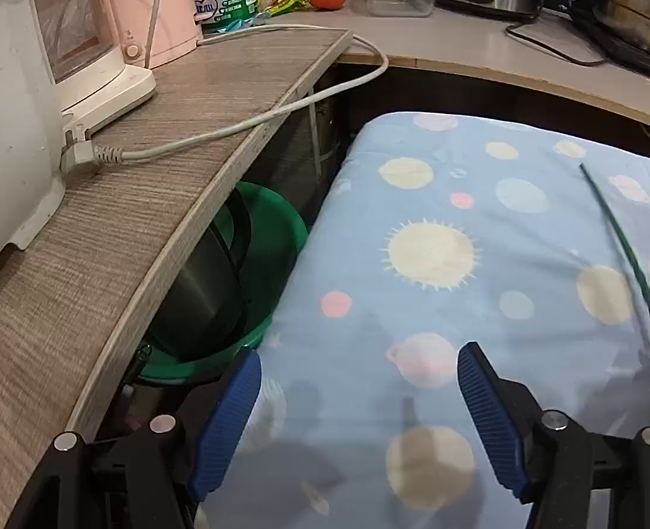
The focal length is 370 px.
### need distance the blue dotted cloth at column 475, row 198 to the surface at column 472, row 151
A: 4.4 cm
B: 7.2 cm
B

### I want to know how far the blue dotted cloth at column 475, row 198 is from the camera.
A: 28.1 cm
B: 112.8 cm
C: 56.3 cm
A

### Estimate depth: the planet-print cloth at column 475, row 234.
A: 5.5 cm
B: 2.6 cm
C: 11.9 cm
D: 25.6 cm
D

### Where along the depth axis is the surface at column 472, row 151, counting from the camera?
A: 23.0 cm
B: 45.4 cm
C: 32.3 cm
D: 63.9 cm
C

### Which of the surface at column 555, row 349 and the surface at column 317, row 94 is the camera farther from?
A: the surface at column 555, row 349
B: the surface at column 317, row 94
B

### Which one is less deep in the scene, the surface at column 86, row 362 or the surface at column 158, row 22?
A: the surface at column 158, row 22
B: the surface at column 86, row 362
B

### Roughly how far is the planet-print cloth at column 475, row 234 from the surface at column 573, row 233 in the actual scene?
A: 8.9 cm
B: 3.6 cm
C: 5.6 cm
A

